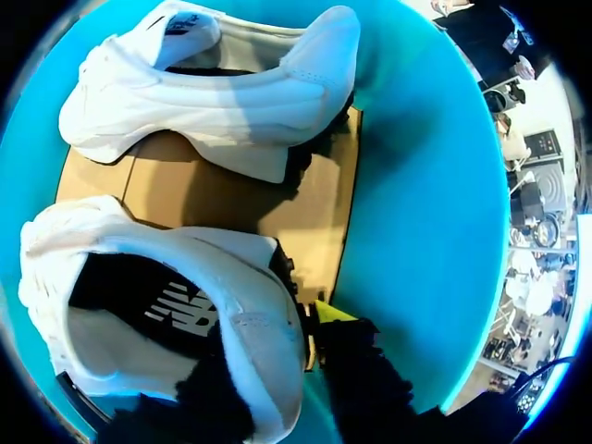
Question: I'd like the distance from the camera to point column 336, row 218.
a) 25.4 cm
b) 38.3 cm
c) 16.9 cm
Answer: c)

Question: what is distance of point column 237, row 152 to the camera
a) 8.6 cm
b) 4.2 cm
c) 12.3 cm
d) 6.0 cm
Answer: c)

Question: Say which is more distant from the camera: point column 346, row 302 or point column 453, row 241.
a) point column 346, row 302
b) point column 453, row 241
Answer: a)

Question: What's the spatial distance between point column 336, row 218 and point column 237, row 152?
a) 9.9 cm
b) 4.5 cm
Answer: a)

